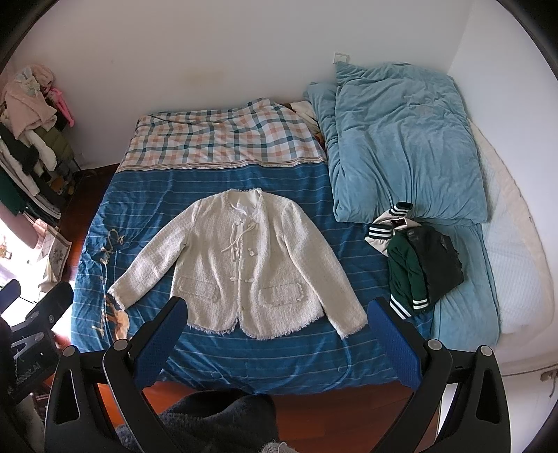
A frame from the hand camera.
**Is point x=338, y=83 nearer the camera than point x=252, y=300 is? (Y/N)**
N

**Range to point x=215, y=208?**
38.5 in

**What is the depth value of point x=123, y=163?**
42.9 in

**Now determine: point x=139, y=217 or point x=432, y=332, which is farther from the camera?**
point x=139, y=217

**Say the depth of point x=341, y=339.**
28.3 in

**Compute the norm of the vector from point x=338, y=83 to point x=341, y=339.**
59.5 in

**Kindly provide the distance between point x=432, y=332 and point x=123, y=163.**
78.3 in

